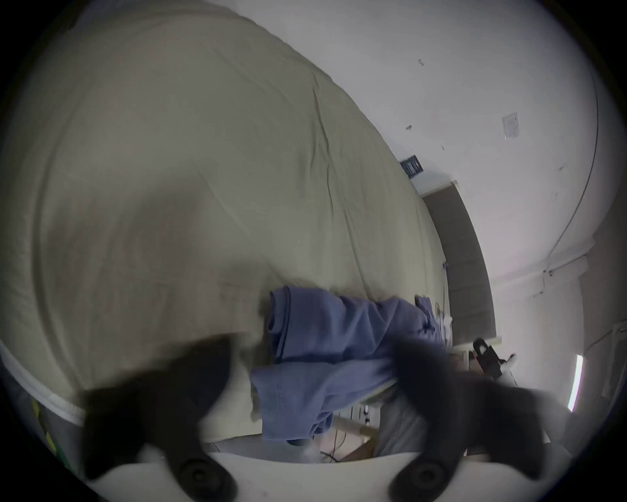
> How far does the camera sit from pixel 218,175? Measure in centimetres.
Approx. 13.5 cm.
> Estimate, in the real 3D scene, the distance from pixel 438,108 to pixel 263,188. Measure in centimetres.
Approx. 127.3 cm.
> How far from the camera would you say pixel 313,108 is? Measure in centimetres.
Approx. 30.9 cm.
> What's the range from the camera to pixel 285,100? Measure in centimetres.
Approx. 24.5 cm.
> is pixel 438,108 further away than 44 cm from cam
Yes.
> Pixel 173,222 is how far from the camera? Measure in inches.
Approx. 4.0 in.
